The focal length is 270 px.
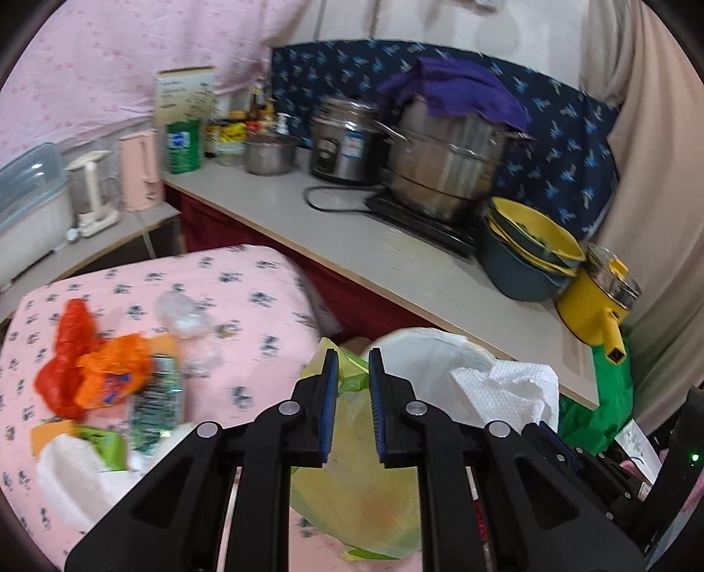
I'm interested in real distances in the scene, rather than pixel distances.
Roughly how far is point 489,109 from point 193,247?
0.96m

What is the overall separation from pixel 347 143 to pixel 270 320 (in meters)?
0.55

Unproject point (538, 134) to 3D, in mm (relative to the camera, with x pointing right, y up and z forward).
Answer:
(576, 467, 594)

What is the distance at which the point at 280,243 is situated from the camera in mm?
511

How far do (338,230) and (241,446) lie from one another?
0.52 metres

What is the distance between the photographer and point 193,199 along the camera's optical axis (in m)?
0.67

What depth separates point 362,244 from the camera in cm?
52.4

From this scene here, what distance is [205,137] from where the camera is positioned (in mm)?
828

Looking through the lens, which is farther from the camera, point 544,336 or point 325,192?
point 325,192

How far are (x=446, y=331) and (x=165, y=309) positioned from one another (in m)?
0.41

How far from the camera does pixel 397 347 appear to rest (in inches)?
14.92

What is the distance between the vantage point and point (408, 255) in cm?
52.4

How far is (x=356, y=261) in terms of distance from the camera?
47.4cm

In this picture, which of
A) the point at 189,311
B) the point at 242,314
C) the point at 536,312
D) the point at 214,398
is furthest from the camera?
the point at 536,312

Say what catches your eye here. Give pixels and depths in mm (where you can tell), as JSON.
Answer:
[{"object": "crushed clear bottle", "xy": [159, 405]}, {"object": "pink panda-print tablecloth", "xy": [247, 282], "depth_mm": 423}]

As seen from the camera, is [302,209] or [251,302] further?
[302,209]

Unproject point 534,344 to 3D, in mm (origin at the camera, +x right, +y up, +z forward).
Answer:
(316, -102, 386)

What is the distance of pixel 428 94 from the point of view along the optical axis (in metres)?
0.38
